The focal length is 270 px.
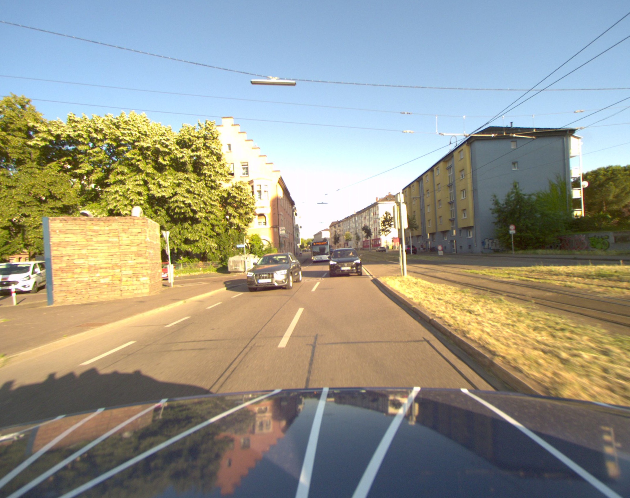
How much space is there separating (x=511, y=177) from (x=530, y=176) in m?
2.67

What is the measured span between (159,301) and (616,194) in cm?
5105

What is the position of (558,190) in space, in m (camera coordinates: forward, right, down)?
(34.07, 32.00, -7.63)

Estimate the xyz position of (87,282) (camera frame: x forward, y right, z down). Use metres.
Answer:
(11.57, -9.44, 1.42)

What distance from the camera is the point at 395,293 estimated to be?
848 centimetres

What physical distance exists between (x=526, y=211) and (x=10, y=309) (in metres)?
39.2

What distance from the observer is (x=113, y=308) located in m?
9.78

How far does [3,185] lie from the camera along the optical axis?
2188cm

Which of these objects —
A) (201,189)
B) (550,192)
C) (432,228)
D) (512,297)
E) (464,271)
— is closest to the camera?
(512,297)

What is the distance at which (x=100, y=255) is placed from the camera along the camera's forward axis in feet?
38.5

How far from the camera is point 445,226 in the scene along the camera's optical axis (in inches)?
1701

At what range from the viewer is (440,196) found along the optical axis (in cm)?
4435

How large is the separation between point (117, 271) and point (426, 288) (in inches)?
499

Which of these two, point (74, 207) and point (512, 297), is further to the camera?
point (74, 207)

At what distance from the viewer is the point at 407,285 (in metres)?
10.1

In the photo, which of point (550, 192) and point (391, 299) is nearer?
point (391, 299)

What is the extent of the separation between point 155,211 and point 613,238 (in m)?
42.3

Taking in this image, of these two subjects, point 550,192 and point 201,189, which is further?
point 550,192

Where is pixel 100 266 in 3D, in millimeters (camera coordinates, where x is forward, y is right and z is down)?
(11679, -8979, 753)

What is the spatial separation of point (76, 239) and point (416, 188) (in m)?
55.3

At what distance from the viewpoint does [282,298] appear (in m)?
9.96

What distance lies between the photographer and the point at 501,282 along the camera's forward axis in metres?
9.85

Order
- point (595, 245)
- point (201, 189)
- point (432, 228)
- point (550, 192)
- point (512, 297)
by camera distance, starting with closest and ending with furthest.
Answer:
point (512, 297)
point (201, 189)
point (595, 245)
point (550, 192)
point (432, 228)
